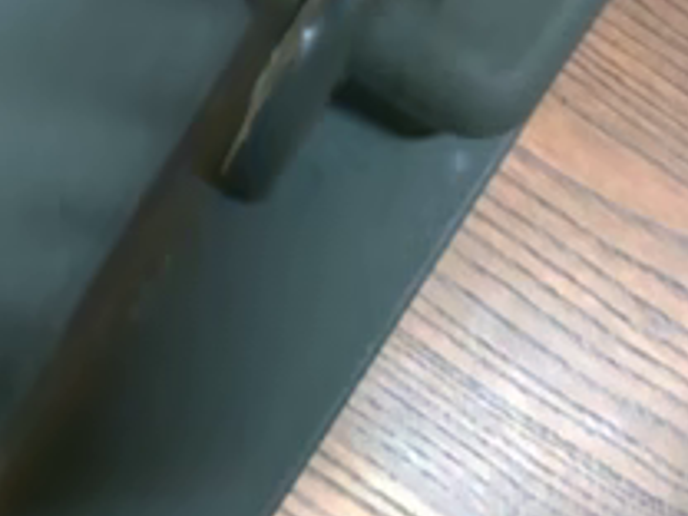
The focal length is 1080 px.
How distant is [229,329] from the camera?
8.3 cm

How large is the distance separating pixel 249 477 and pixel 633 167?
0.283 m

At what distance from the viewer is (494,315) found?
0.342 metres

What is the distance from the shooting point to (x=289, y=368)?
0.084 m

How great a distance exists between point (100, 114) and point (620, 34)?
0.519 feet

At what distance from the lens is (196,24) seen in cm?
31.6

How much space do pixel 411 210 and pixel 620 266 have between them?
273 millimetres

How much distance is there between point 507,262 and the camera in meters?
0.343

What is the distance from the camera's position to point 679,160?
0.350 meters

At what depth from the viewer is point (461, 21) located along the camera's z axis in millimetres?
75

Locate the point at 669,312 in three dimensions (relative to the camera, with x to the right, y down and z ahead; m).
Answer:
(0.096, 0.017, 0.348)

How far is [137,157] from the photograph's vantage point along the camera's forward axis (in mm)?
313

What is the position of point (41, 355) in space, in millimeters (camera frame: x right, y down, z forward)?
(-89, 29, 307)

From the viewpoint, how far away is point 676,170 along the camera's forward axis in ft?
1.148

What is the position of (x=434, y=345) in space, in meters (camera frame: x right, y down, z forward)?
(0.026, 0.027, 0.340)

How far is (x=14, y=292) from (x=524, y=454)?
0.533 feet
